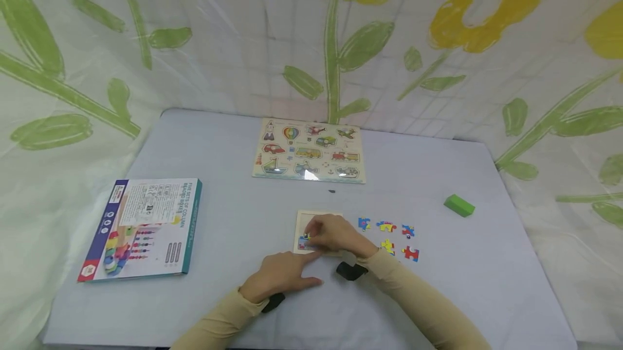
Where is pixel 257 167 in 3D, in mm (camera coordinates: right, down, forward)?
(-147, -21, 592)

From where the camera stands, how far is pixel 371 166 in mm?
641

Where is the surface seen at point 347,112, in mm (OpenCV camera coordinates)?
(90, -196, 646)

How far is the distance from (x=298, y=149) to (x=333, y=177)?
0.427ft

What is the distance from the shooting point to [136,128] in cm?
55.9

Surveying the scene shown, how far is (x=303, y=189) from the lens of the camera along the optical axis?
1.887 feet

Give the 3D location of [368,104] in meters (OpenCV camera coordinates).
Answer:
(0.143, -0.210, 0.614)

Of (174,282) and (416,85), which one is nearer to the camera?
(174,282)

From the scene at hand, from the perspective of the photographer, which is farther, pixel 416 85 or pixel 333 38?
pixel 416 85

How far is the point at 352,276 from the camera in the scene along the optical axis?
42.7 cm

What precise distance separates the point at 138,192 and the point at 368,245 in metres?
0.483

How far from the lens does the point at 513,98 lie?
59.0 centimetres

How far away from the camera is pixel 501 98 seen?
0.585m

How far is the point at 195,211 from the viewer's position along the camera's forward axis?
1.637ft

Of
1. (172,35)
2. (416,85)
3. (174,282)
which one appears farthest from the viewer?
(416,85)

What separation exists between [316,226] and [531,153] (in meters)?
0.592

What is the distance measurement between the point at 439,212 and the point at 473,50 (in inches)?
16.24

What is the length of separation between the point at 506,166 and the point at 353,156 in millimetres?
449

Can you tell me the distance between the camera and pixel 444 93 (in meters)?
0.578

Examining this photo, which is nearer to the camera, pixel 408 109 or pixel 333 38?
pixel 333 38

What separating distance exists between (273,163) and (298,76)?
241 millimetres

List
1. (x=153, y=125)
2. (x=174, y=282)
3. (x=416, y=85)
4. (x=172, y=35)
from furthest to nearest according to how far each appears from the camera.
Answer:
(x=153, y=125) → (x=416, y=85) → (x=172, y=35) → (x=174, y=282)

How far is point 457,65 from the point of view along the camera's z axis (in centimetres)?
50.5
